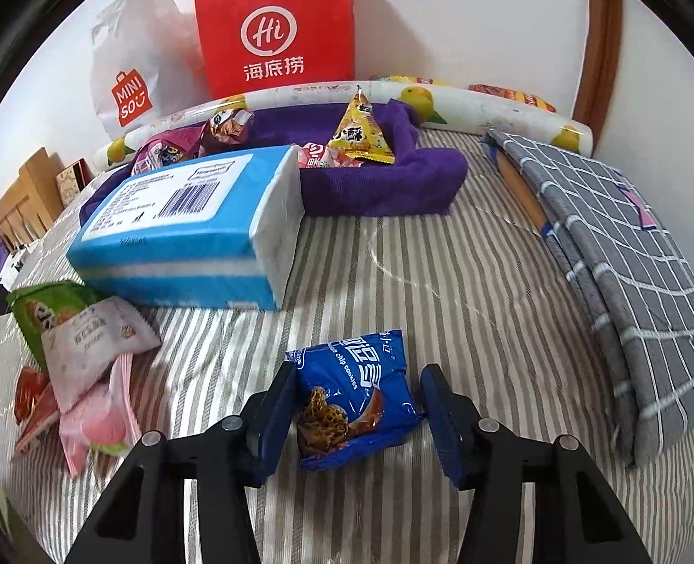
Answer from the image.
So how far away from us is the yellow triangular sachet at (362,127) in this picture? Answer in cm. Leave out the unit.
23.6
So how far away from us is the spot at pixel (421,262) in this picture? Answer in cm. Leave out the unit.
17.2
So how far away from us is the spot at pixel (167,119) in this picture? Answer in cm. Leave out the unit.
32.1
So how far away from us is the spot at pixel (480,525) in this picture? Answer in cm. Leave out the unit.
3.7
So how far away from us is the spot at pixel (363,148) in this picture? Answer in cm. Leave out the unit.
24.4
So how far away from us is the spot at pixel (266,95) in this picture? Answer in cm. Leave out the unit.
30.9
